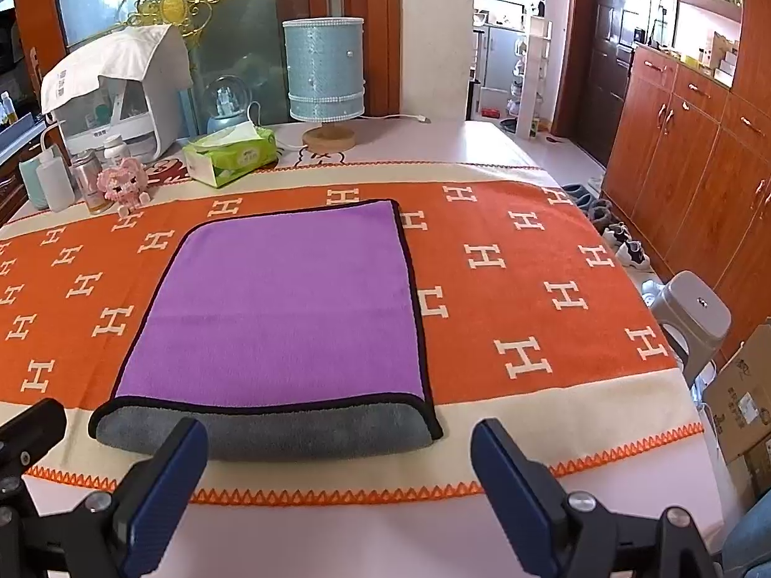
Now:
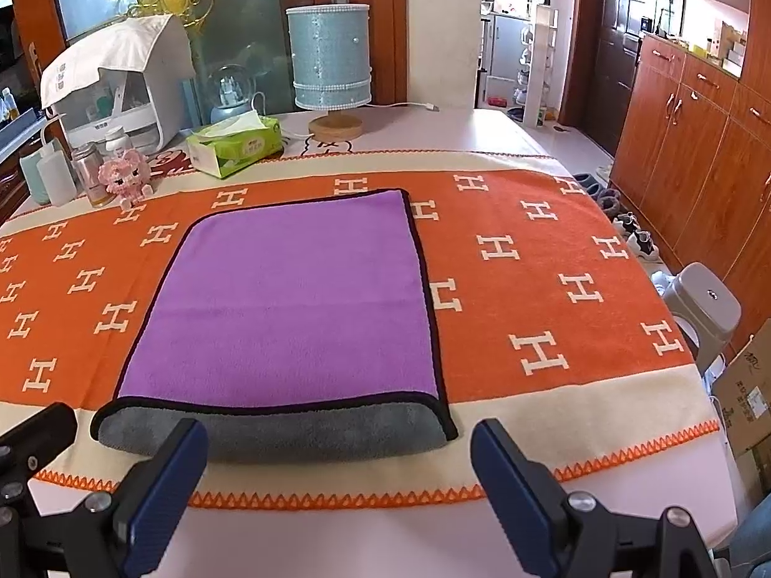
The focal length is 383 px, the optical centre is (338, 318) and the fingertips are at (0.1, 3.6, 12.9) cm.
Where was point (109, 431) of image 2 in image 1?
[106, 430]
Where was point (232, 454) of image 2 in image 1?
[224, 454]
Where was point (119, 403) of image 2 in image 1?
[116, 402]
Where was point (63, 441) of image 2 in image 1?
[55, 436]
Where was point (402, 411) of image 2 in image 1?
[389, 412]
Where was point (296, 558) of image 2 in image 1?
[289, 553]
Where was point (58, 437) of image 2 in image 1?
[50, 432]
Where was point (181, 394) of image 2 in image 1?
[176, 395]
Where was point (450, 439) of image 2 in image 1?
[435, 439]
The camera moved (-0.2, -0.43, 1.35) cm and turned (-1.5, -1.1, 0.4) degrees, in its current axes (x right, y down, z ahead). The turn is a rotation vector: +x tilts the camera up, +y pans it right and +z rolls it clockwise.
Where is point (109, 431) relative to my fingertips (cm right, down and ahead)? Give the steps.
In image 1: (106, 430)
Lens distortion: noticeable, but triangulation still works here
Without the rotation = (106, 430) rotated by (1.5, 1.1, -0.4) degrees = (118, 420)
Shift in y = 420 − 431 = -11 px
Pixels from centre = 420 − 318 = 102 px
Depth = (focal length × move down − pixels from centre × move ahead) / shift = (383 × (-0.43) − 102 × 1.35) / (-11) = (-164.69 − 137.7) / (-11) = -302.39 / (-11) = 27.5 cm
Right of the camera ≈ -19.7 cm
Down from the camera ≈ 9.7 cm
Offset = (right, down, depth) − fingertips = (-19.7, 9.7, 27.5) − (0.1, 3.6, 12.9) = (-19.8, 6.1, 14.6) cm
Is that point where the fingertips would close? no
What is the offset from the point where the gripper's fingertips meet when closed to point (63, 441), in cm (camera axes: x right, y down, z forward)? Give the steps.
In image 1: (55, 436)
Lens distortion: too large to triangulate
Estimated depth ≈ 11.7 cm
Right of the camera ≈ -10.9 cm
Down from the camera ≈ 4.9 cm
Offset = (right, down, depth) − fingertips = (-10.9, 4.9, 11.7) − (0.1, 3.6, 12.9) = (-11.0, 1.3, -1.2) cm
Is that point where the fingertips would close? no
